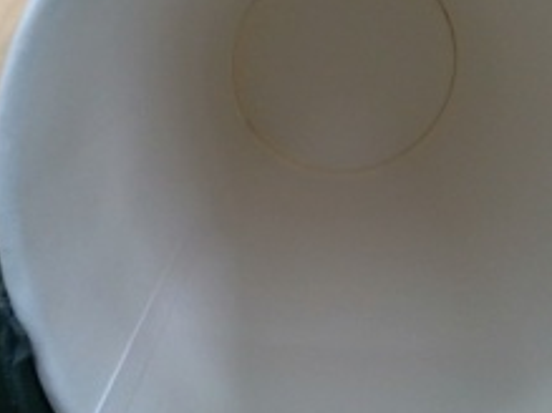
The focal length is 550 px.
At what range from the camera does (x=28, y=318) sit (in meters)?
0.06

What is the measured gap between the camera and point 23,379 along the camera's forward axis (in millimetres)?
64

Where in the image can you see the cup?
(386, 202)

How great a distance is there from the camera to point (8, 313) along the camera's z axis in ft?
0.20

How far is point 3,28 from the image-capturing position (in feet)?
0.89

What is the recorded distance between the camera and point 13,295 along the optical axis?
0.06m
